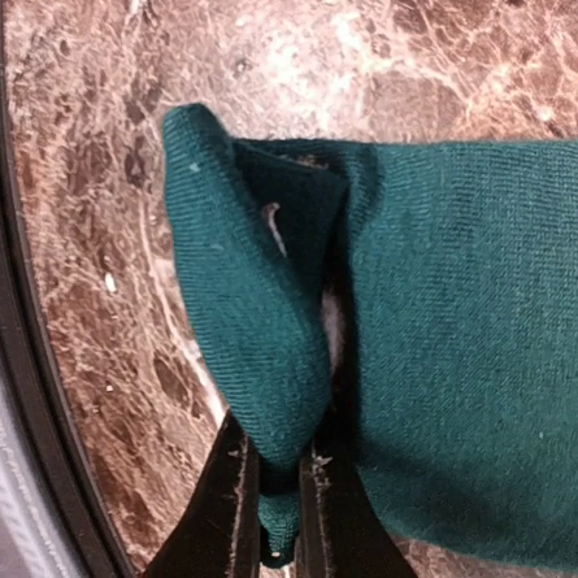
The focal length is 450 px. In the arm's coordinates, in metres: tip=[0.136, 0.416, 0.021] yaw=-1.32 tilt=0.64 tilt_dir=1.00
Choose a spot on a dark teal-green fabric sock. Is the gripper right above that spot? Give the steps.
Dark teal-green fabric sock: pixel (526, 276)
Where the gripper would land: (310, 399)
Offset right in the image ≈ 0.040 m
Offset up in the image ≈ 0.032 m
Image right, in the arm's axes = (cos(yaw), sin(yaw)) = (cos(-1.32), sin(-1.32)) = (0.248, -0.969)
Image up, in the arm's axes = (-sin(yaw), cos(yaw)) = (0.969, 0.248)
Move = offset right × image right + offset up × image up = 0.040 × (0.248, -0.969) + 0.032 × (0.969, 0.248) = (0.041, -0.031) m
Target = tip + move = (0.136, 0.416) + (0.041, -0.031) = (0.177, 0.385) m
Distance to move = √(0.041² + (-0.031)²) = 0.051 m
Lined up (within 0.02 m)? 0.051 ≥ 0.02, so no
